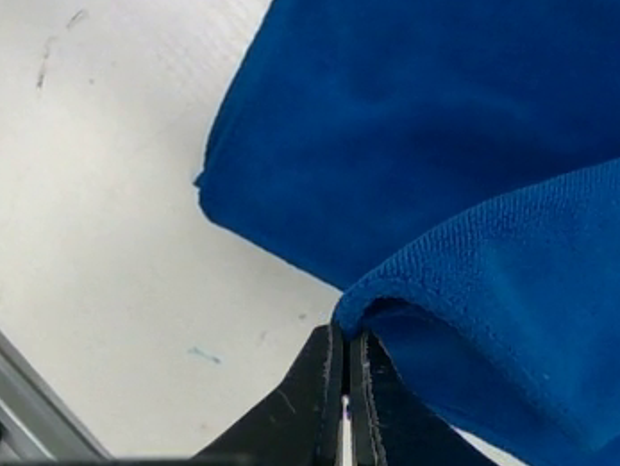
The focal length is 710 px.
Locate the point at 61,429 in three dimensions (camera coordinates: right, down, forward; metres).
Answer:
(-0.125, 0.100, 0.359)

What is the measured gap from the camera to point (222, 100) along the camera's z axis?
0.293m

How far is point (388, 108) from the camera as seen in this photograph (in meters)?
0.263

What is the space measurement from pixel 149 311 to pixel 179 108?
95 mm

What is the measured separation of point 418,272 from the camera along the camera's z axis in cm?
15.2

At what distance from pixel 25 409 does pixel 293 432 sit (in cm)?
31.7

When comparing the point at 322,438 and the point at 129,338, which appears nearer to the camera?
the point at 322,438

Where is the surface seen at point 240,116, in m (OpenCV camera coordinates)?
(-0.028, -0.046, 0.286)

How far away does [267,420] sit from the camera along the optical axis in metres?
0.092

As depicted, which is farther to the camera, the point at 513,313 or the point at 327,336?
the point at 513,313

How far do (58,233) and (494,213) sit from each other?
232 millimetres

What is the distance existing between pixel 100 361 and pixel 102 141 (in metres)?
0.106

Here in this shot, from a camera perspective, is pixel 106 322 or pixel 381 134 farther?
pixel 106 322

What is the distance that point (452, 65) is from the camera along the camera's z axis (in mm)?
254

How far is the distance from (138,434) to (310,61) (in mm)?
199

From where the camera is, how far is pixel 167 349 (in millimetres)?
329

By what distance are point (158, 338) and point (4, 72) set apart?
138mm

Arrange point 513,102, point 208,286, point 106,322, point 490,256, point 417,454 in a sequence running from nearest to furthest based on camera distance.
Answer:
point 417,454 < point 490,256 < point 513,102 < point 208,286 < point 106,322

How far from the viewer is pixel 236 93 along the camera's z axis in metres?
0.286

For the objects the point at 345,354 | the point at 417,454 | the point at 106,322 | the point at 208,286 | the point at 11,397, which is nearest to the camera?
the point at 417,454

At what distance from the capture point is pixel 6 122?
331 mm

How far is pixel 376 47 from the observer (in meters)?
0.261

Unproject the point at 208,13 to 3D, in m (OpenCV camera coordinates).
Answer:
(-0.040, -0.088, 0.287)
